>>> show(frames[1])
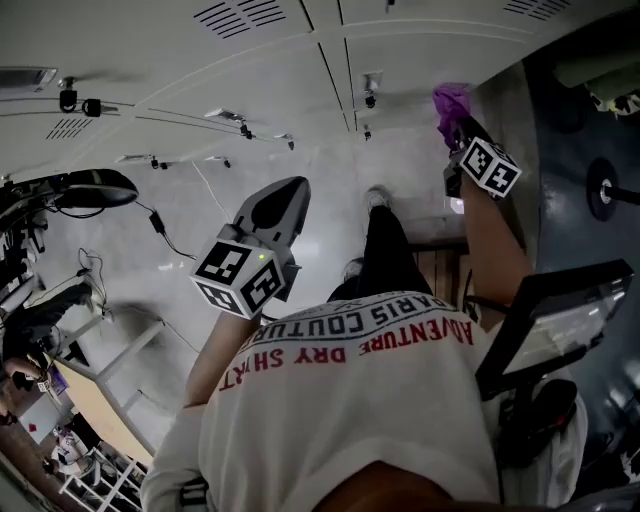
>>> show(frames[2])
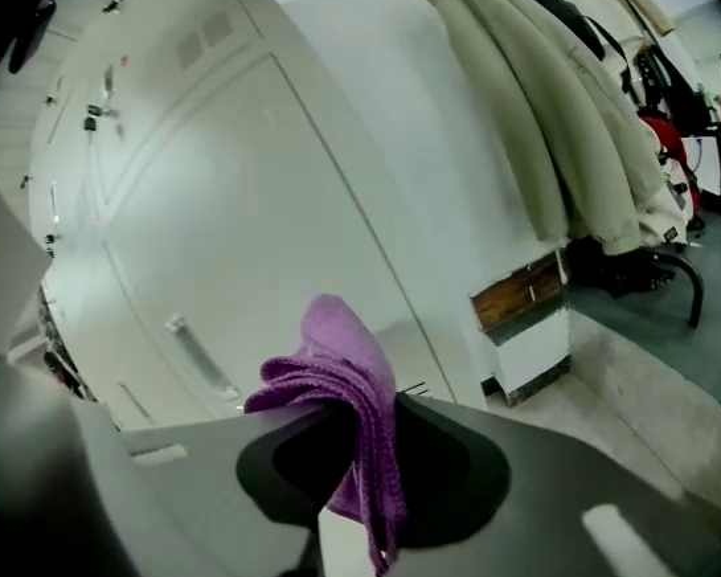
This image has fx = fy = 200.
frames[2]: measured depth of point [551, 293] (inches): 21.5
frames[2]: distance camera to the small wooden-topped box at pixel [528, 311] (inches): 21.9
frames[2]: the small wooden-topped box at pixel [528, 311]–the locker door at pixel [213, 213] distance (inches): 32.5
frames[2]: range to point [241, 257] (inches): 6.1
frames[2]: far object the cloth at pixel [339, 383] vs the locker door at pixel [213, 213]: locker door
